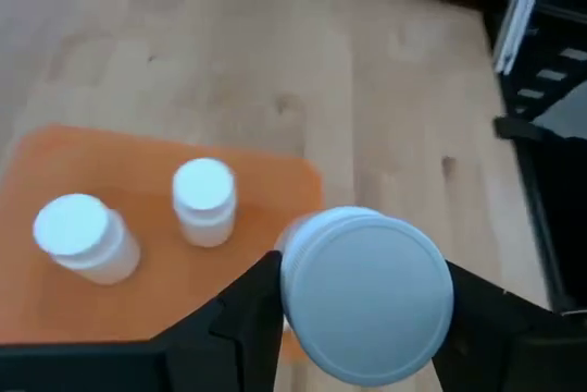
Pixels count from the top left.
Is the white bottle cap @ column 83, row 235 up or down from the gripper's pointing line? Down.
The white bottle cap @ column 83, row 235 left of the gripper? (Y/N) Y
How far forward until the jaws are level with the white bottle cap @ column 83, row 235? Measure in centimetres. 6.9 centimetres.
